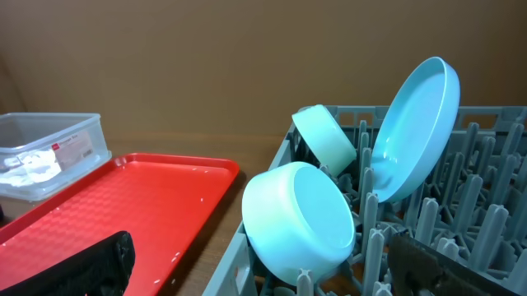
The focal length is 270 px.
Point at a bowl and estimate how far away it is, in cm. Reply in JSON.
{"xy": [300, 217], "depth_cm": 21.0}
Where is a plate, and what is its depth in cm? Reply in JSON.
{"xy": [416, 127], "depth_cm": 35.7}
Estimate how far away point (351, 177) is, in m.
0.422
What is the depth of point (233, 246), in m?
0.214
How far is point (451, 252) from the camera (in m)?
0.203
